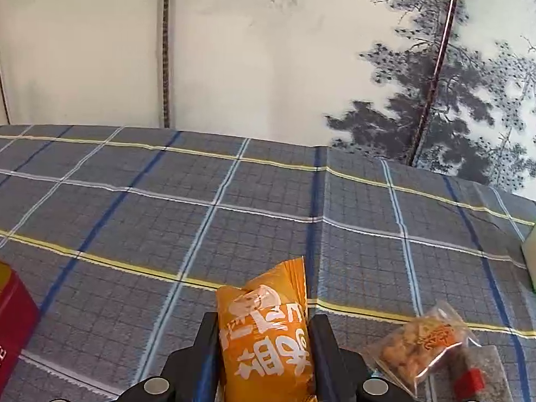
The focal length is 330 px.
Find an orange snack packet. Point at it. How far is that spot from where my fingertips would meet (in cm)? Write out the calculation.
Where the fingertips would meet: pixel (266, 328), depth ≈ 12.9 cm
Orange snack packet: pixel (263, 330), depth ≈ 10.2 cm
Ahead = object depth − fingertip depth = 10.2 − 12.9 = -2.7 cm
Right of the fingertips ≈ -0.1 cm
Down from the fingertips ≈ -0.7 cm
Total distance = √(ahead² + right² + down²) = √((-2.7)² + (-0.1)² + (-0.7)²) = 2.8 cm
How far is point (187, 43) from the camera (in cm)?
53.2
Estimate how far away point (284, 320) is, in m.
0.105
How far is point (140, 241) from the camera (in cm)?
30.2
